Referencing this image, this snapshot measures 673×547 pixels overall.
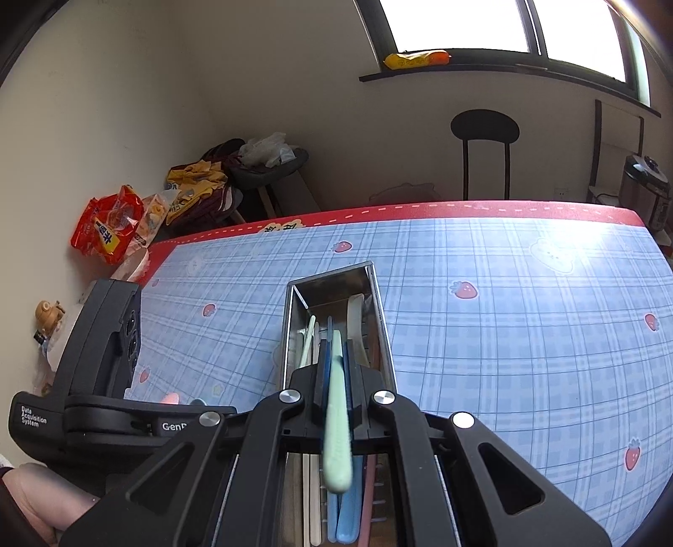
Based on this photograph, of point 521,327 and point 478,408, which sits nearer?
point 478,408

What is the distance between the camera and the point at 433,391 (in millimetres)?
193

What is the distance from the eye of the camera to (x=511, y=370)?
17.6 cm

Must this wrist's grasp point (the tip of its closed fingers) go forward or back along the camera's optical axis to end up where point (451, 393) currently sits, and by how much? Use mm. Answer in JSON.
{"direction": "forward", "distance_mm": 56}

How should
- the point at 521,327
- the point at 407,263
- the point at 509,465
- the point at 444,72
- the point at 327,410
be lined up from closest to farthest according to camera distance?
the point at 509,465
the point at 327,410
the point at 521,327
the point at 407,263
the point at 444,72

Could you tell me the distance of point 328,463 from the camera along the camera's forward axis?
5.6 centimetres

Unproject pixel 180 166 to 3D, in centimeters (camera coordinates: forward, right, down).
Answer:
(87.0, -64.8, -47.7)

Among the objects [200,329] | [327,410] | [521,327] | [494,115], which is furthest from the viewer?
[494,115]

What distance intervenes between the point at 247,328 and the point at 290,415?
25.9 cm

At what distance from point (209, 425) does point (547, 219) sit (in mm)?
425

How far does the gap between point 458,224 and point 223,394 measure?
36.9 centimetres

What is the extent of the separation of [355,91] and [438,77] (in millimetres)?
330

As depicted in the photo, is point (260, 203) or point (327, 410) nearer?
point (327, 410)

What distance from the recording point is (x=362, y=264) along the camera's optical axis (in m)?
0.269

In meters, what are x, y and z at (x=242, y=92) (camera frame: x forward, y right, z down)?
(0.899, -0.423, -0.856)

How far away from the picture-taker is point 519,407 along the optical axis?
0.498 feet

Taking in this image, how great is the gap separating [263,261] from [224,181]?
0.654 m

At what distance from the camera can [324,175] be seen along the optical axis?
44.29 inches

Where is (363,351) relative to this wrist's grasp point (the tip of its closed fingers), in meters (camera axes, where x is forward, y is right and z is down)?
(0.093, 0.024, 0.026)

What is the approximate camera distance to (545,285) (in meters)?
0.214

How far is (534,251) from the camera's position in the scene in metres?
0.249

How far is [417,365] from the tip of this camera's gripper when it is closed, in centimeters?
11.9

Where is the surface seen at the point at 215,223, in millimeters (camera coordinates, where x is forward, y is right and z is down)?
(788, -400, -190)

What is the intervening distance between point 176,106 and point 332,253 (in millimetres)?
1128

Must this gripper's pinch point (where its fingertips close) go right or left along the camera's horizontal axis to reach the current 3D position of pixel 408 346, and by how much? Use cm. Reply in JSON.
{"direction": "right", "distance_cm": 6.8}

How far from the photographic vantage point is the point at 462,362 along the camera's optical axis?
200 millimetres

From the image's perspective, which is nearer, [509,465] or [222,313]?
[509,465]
